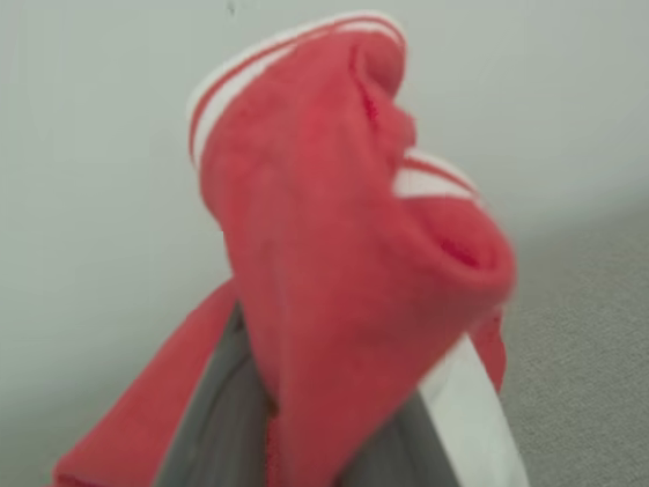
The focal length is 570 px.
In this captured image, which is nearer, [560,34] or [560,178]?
[560,34]

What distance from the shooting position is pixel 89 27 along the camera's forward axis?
39.9 cm

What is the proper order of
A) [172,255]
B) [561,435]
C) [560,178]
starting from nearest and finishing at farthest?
1. [561,435]
2. [172,255]
3. [560,178]

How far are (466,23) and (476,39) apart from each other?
0.066ft

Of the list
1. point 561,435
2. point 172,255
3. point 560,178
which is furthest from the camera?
point 560,178

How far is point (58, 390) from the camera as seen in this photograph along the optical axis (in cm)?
58.3

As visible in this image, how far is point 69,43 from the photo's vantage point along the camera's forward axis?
0.401m

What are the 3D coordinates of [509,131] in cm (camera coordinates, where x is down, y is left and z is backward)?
(-11.7, -19.0, -58.6)

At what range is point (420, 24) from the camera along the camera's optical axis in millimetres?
487

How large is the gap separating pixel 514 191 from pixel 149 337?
0.424 metres

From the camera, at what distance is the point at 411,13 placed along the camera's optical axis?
477 mm

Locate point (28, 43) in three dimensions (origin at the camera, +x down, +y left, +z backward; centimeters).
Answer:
(-14.8, 22.0, -39.1)

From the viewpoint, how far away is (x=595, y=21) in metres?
0.546

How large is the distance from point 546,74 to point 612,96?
9.9 centimetres

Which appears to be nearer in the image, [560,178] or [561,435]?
[561,435]

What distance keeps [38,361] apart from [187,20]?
0.368 meters

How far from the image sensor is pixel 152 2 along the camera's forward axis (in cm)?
40.4

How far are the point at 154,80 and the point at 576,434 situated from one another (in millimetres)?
387

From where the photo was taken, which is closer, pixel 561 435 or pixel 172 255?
pixel 561 435

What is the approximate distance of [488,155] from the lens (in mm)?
597

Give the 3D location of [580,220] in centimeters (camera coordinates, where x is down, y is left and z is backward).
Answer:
(-2.9, -30.9, -70.1)

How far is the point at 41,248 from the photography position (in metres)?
0.487

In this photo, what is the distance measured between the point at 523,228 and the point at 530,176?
2.79 inches
